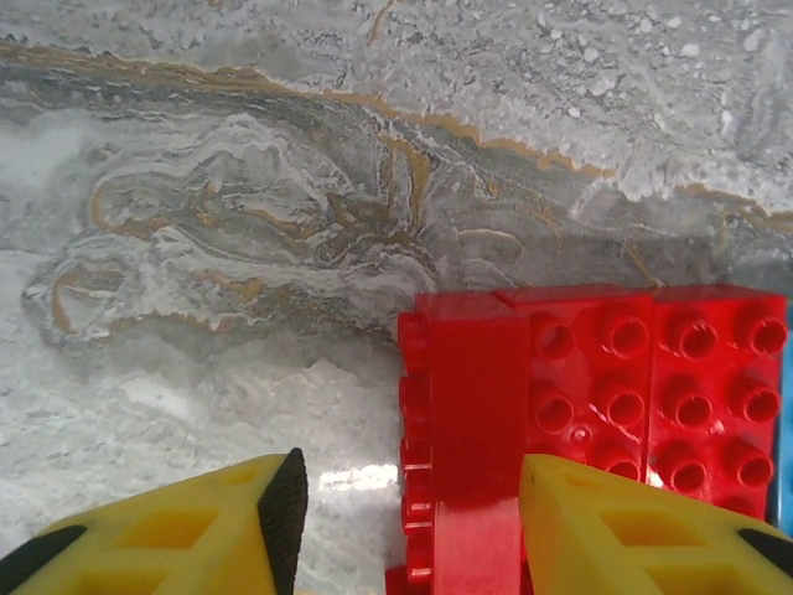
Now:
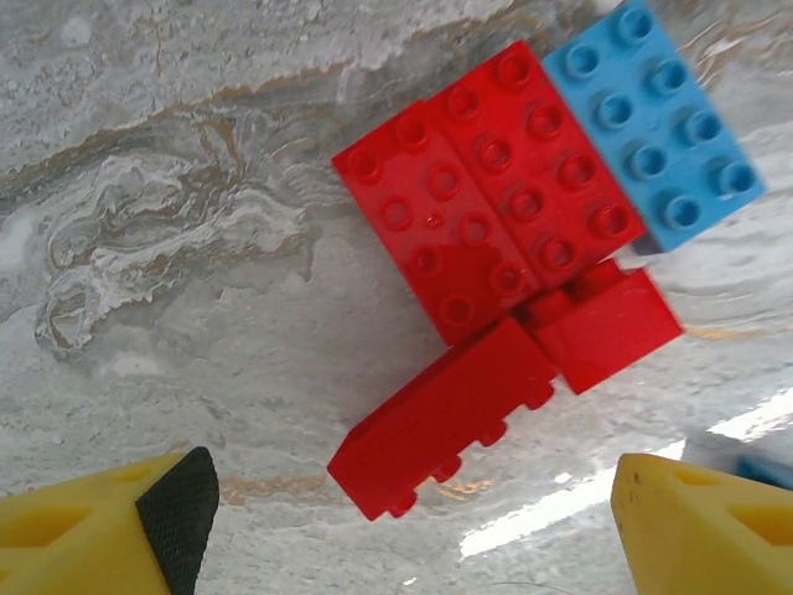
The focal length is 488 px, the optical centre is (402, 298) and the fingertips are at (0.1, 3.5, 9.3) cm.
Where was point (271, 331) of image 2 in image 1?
[354, 432]
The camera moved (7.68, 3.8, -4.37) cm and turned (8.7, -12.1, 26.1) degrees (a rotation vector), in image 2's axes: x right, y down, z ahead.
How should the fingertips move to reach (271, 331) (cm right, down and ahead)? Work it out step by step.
In image 1: (354, 432)
Lens distortion: small
With the camera's turn undone = (354, 432) rotated by (-8.7, 12.1, -26.1) degrees = (541, 500)
Shift in x = 541 − 271 = 270 px
Pixels from centre = 541 − 402 = 139 px
Depth = (focal length × move right − pixels from centre × move ahead) / shift = (488 × 7.68 − 139 × (-4.37)) / 270 = (3747.84 − (-607.43)) / 270 = 4355.27 / 270 = 16.1 cm
Right of the camera = (x − centre x) × depth / focal length = (271 − 402) × 16.1 / 488 = -4.3 cm
Down from the camera = (y − centre y) × depth / focal length = (331 − 298) × 16.1 / 488 = 1.1 cm
Offset = (right, down, depth) − fingertips = (-4.3, 1.1, 16.1) − (0.1, 3.5, 9.3) = (-4.4, -2.4, 6.8) cm
Between the fingers? no
